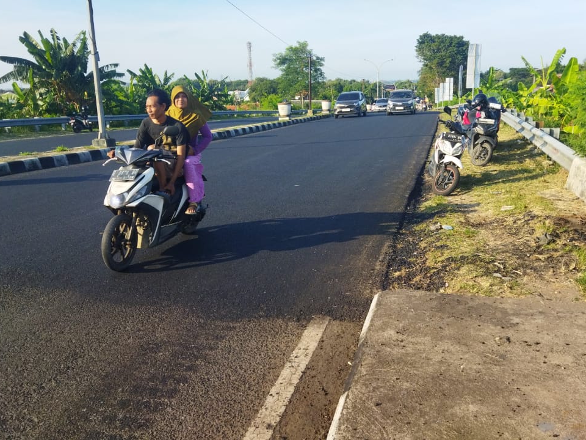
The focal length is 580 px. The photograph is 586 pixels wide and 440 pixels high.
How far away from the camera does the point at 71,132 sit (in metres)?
21.5

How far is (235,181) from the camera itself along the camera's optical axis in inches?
366

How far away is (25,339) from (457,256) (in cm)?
320

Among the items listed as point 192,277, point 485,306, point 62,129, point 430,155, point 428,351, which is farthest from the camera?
point 62,129

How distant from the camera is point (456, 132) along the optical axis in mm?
8256

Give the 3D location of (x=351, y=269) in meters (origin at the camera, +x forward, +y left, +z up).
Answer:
(4.67, -0.47, -0.40)

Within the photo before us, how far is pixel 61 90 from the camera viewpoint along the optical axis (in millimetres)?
24010

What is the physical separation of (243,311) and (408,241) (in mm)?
2217

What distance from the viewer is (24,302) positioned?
13.1 feet

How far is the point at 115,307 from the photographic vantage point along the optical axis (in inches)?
155

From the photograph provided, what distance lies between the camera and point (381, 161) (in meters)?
11.7

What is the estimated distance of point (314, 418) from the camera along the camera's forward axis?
2578 mm

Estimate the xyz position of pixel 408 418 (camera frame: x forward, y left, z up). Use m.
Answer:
(2.37, -0.47, -0.81)

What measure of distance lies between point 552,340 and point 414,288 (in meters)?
1.23

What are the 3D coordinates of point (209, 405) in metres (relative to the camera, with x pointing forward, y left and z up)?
(2.66, 0.38, -0.85)

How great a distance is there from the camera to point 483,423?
2317mm

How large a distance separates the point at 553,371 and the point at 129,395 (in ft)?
6.53

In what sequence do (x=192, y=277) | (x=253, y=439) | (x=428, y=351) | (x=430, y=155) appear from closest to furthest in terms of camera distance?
(x=253, y=439) < (x=428, y=351) < (x=192, y=277) < (x=430, y=155)

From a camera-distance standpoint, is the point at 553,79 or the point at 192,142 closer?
the point at 192,142

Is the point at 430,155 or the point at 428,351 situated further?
the point at 430,155

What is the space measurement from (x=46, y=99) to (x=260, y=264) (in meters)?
22.0

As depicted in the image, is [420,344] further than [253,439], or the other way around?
[420,344]

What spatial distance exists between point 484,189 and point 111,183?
5.16 metres
